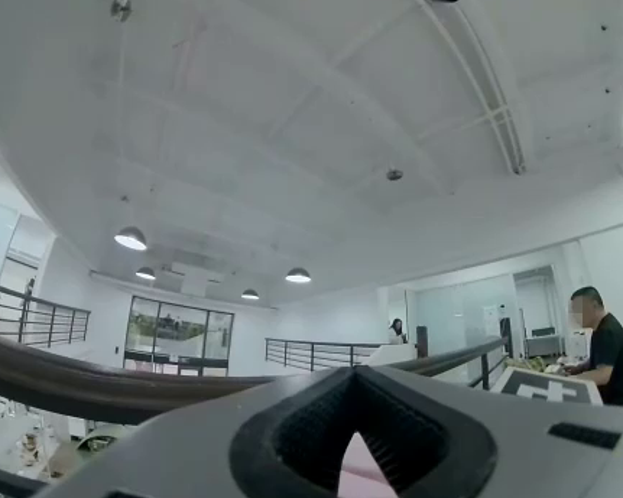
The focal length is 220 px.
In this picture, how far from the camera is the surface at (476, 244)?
2.78 metres
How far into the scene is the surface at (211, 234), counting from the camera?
5.06 metres
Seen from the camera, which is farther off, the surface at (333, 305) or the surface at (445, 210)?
The surface at (333, 305)
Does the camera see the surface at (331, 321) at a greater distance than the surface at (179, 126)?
Yep
